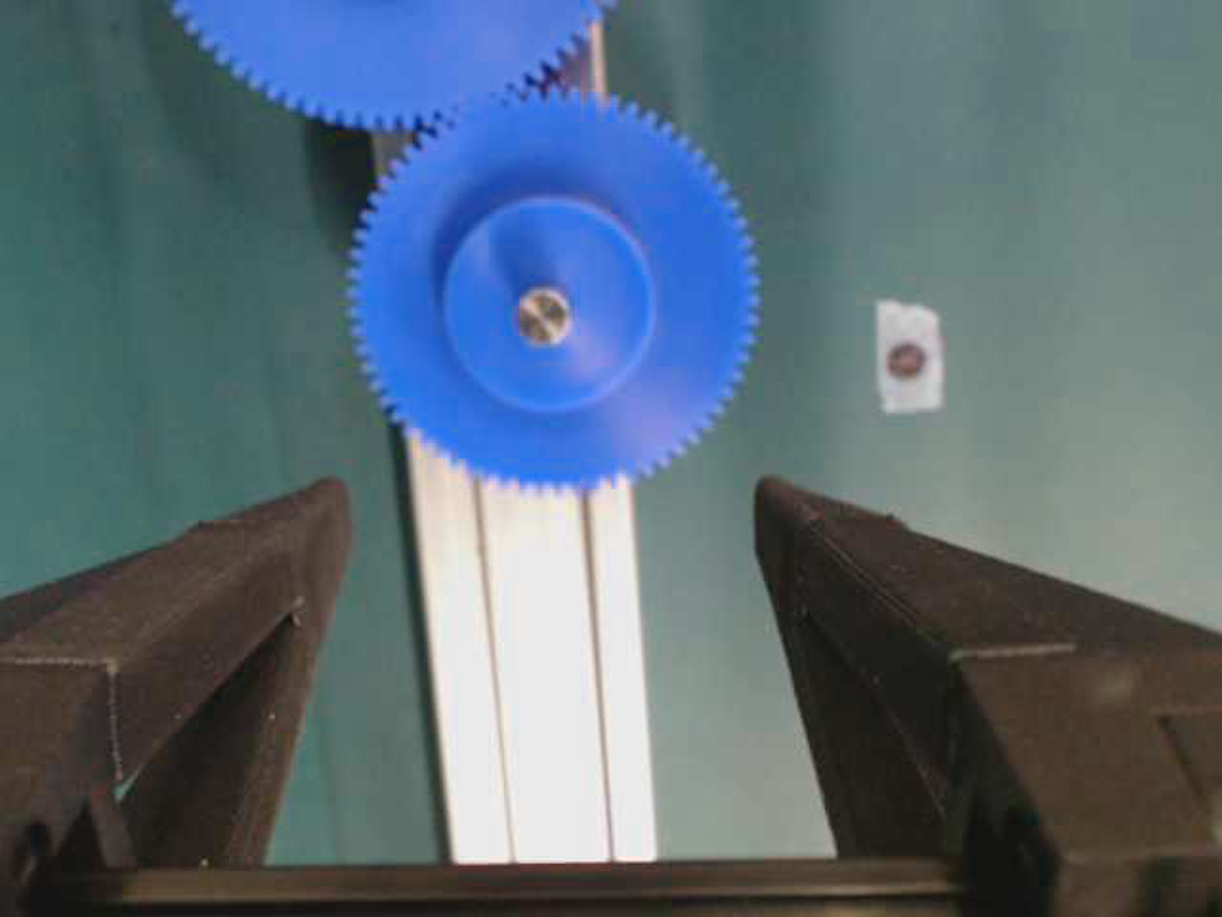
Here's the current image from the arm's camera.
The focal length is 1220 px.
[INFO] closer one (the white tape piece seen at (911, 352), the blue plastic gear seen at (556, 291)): blue plastic gear
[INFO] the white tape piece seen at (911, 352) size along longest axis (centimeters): 3.2
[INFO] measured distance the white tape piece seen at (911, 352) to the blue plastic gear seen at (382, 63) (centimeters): 17.1
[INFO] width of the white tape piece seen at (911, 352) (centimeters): 1.9
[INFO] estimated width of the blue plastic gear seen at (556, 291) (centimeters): 10.0
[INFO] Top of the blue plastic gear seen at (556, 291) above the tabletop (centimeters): 8.3
